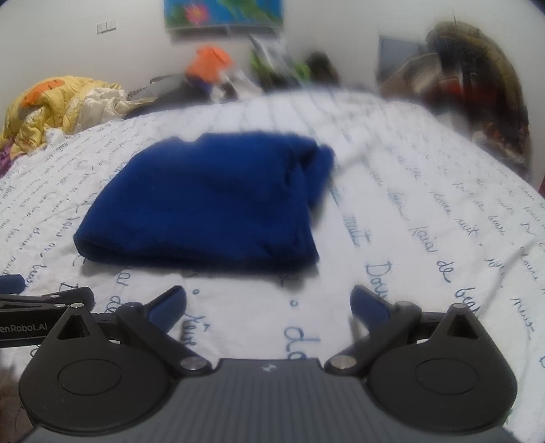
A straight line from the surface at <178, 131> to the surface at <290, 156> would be 14.0 inches long.
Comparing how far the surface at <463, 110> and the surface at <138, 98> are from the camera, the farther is the surface at <463, 110>.
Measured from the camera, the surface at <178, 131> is 19.2 inches away.
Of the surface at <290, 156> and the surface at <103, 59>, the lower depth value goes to the surface at <290, 156>.
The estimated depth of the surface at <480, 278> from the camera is 6.2 inches.
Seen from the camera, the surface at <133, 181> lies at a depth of 8.6 inches.
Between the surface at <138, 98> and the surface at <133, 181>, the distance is 35.4 inches.
